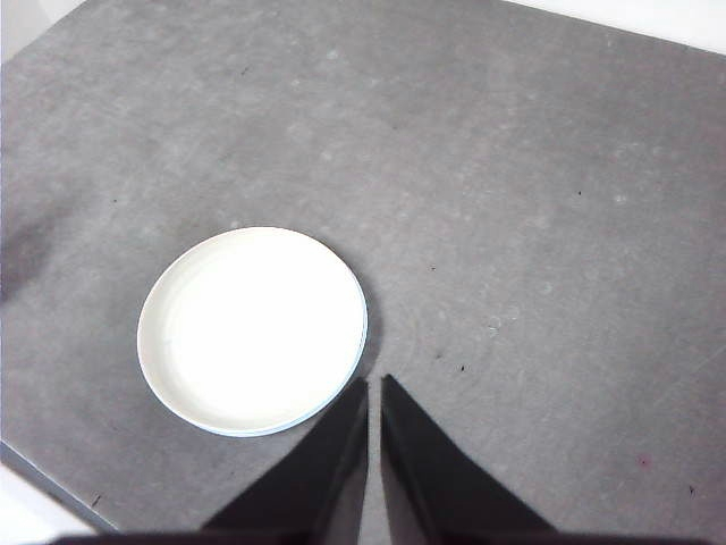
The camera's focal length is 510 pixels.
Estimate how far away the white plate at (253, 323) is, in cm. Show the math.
True span ~ 20.2 cm
Opposite edges: (172, 411), (331, 252)
Span in pixels = sqrt((331 - 172)**2 + (411 - 252)**2) = 225 px
Distance from the camera = focal length * true span / span in pixels = 510 * 20.2 / 225 = 45.8 cm
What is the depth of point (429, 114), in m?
0.63
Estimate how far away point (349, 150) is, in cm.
60.8
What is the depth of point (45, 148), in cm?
64.6
